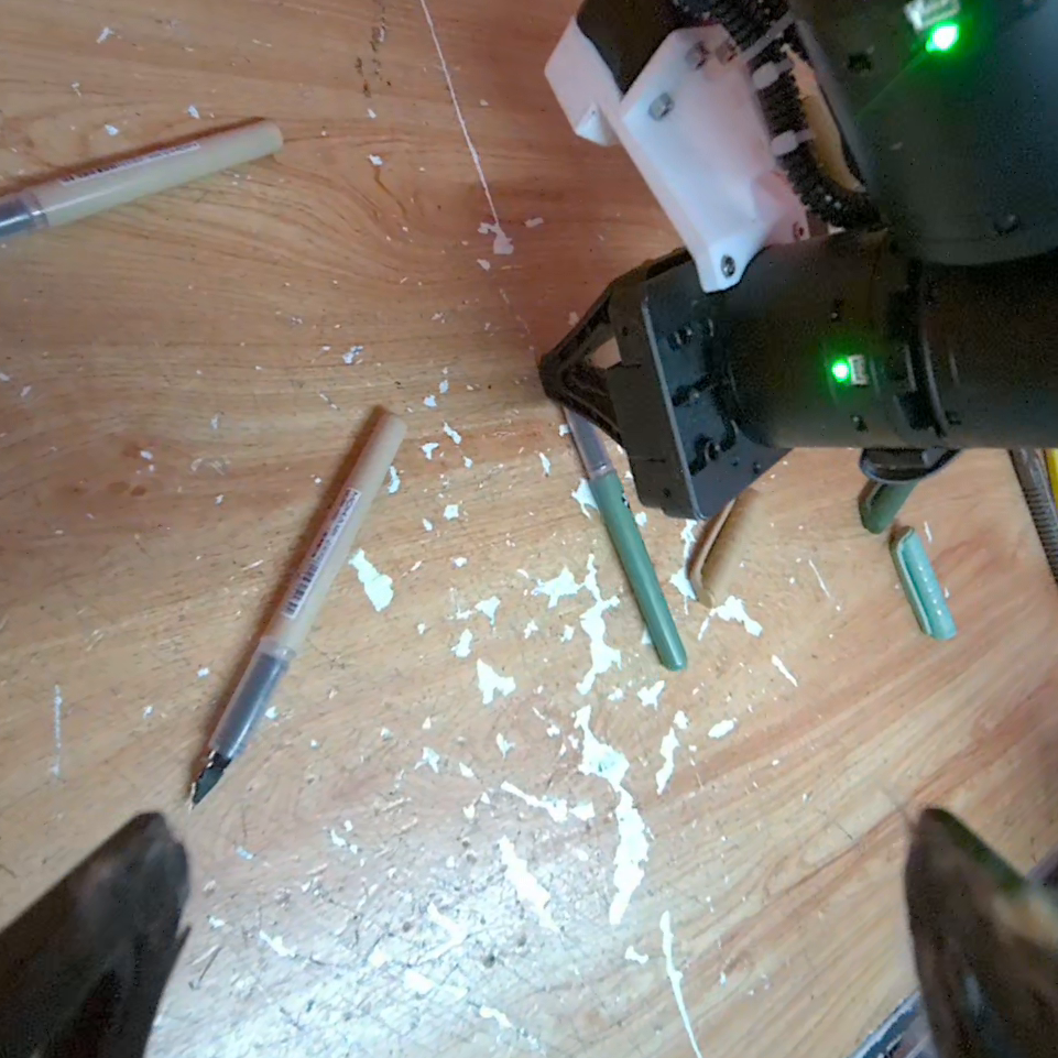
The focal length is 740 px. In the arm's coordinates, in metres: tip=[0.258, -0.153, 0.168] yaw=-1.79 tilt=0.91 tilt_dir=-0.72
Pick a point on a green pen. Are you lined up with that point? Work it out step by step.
Green pen: pixel (642, 580)
Where the gripper would land if lowered straight down: (250, 751)
Offset right in the image ≈ 0.148 m
Offset up in the image ≈ 0.054 m
Image right, in the arm's axes = (cos(yaw), sin(yaw)) = (cos(-1.79), sin(-1.79)) = (-0.217, -0.976)
Image up, in the arm's axes = (-sin(yaw), cos(yaw)) = (0.976, -0.217)
Move = offset right · image right + offset up · image up = 0.148 · (-0.217, -0.976) + 0.054 · (0.976, -0.217) = (0.021, -0.156) m
Target = tip + move = (0.258, -0.153) + (0.021, -0.156) = (0.279, -0.309) m
Length of the move = √(0.021² + (-0.156)²) = 0.157 m
Lined up (within 0.02 m)? 0.157 ≥ 0.02, so no
